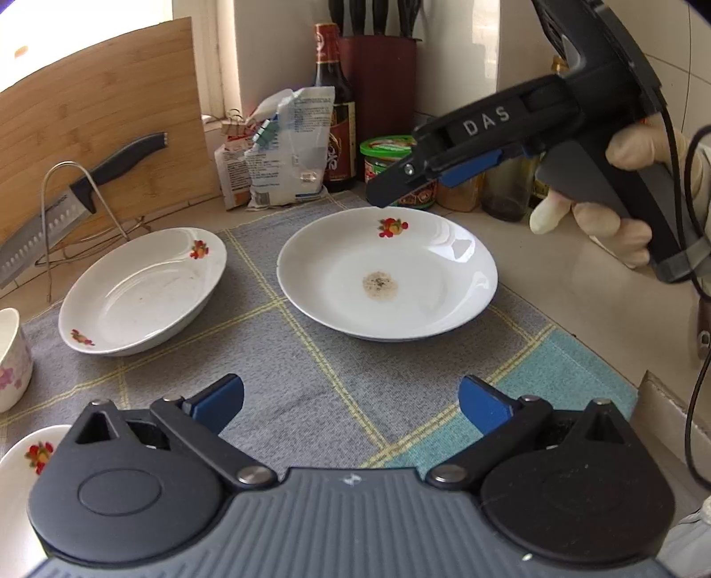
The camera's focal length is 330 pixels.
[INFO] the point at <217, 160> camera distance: 16 inches
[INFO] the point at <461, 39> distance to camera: 13 inches
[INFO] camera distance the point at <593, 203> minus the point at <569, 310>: -5 inches
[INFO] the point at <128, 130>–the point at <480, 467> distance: 17 inches
